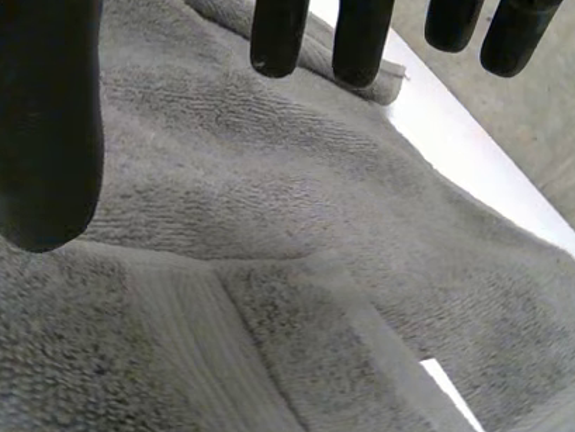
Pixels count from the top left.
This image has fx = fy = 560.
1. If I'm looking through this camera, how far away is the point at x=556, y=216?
The point at x=556, y=216 appears at a camera distance of 62.6 cm.
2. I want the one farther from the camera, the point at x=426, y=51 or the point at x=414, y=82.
Measured from the camera, the farther of the point at x=426, y=51 and the point at x=414, y=82 is the point at x=426, y=51.
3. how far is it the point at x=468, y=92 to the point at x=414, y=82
The distance of the point at x=468, y=92 from the point at x=414, y=82 is about 11.1 cm.
